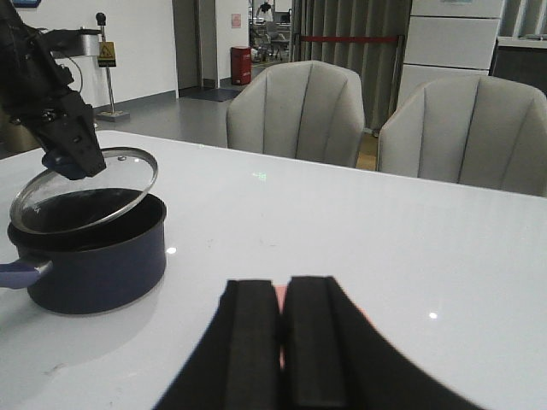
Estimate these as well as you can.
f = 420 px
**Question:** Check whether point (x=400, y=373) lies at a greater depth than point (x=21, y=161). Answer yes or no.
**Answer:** No.

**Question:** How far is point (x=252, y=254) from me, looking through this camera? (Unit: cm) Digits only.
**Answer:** 59.9

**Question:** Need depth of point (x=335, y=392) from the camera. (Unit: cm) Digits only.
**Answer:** 9.8

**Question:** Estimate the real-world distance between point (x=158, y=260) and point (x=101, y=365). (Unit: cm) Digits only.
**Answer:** 13.4

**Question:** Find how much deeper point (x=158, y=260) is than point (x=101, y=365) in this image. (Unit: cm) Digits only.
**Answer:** 10.0

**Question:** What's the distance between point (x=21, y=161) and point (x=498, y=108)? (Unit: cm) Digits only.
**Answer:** 123.2

